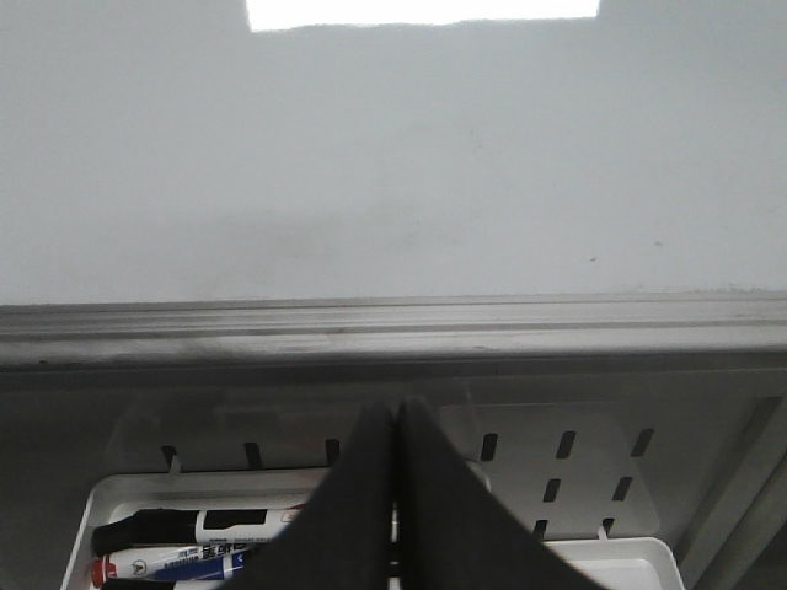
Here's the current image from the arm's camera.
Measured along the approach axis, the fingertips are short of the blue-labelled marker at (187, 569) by twelve centimetres.
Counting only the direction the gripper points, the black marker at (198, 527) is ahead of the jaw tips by fourteen centimetres.
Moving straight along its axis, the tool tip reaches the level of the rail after eight centimetres.
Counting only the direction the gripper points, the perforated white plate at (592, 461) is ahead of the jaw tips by sixteen centimetres.
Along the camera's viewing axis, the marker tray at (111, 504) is thirty-one centimetres out.
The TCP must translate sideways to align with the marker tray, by fourteen centimetres to the left.
